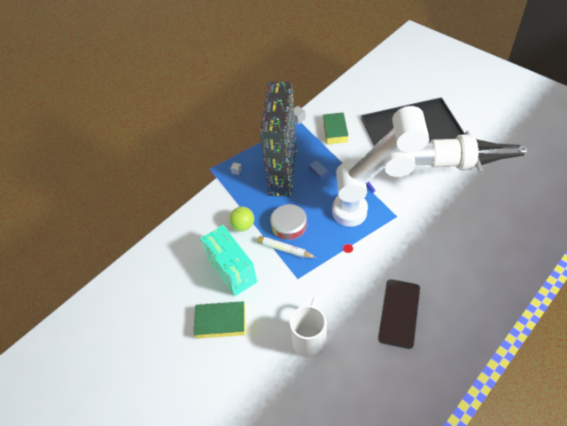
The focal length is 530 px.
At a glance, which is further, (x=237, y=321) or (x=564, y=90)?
(x=564, y=90)

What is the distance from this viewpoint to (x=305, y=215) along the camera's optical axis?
125.9cm

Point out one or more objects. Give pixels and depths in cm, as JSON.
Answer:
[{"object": "marker", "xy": [283, 247], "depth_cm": 122.8}, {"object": "sponge", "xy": [220, 319], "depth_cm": 112.3}, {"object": "can", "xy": [288, 222], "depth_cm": 124.8}]

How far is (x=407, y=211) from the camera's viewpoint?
128.8cm

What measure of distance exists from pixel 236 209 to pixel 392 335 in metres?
0.450

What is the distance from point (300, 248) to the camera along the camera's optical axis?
1.222 m

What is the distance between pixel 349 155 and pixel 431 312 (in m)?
0.478

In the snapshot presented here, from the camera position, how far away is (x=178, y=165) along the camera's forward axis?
8.412 feet

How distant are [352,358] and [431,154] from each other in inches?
17.58

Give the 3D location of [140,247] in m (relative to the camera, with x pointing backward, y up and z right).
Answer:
(-1.278, -0.082, -0.343)

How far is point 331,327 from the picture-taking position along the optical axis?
1123 millimetres

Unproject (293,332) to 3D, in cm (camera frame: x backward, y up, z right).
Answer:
(-102.1, -22.8, 2.0)

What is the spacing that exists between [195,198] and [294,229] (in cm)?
28.8

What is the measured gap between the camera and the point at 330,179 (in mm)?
1361

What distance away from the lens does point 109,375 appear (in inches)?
43.00

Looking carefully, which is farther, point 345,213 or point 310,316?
point 345,213

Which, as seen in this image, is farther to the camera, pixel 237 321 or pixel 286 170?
pixel 286 170

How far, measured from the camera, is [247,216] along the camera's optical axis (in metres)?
1.248
